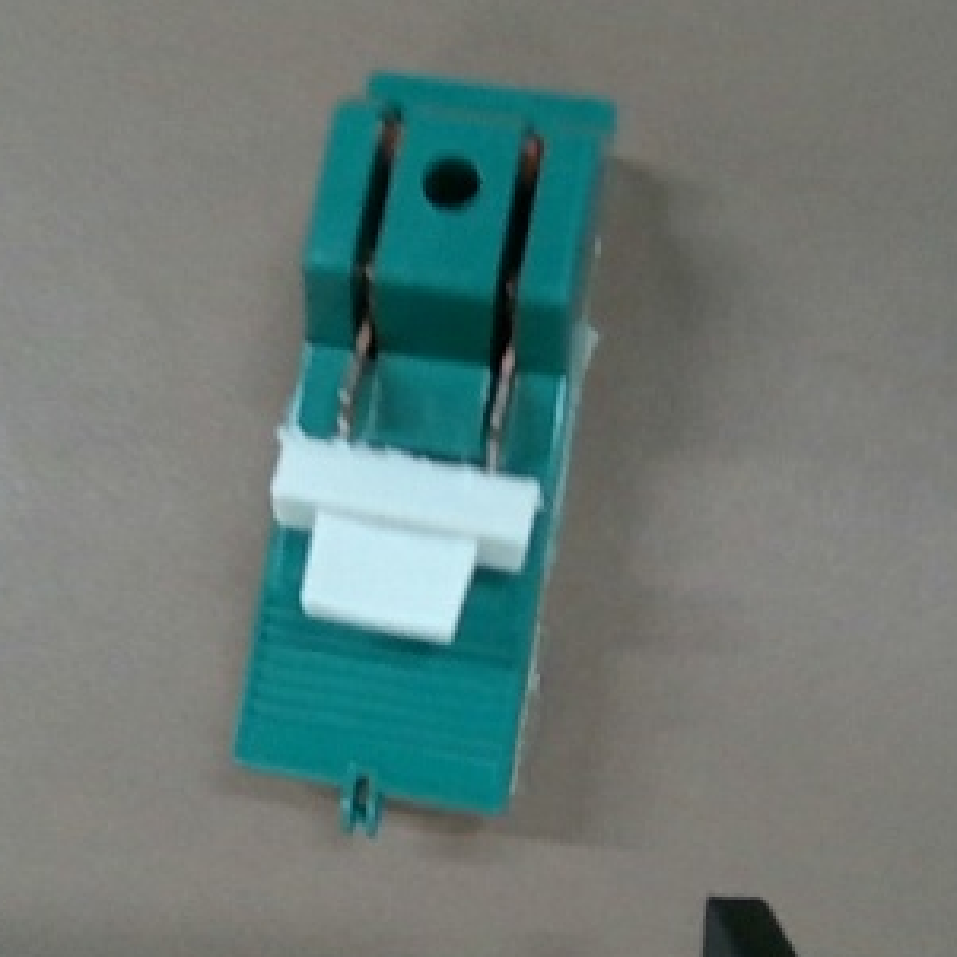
A grasp on the white lever at (405, 542) requires a jaw opening of about 1.0 inches.
Judging from the image, the white lever at (405, 542) is about 1.5 inches long.
Measured from the camera, the white lever at (405, 542) is 7.0 inches away.
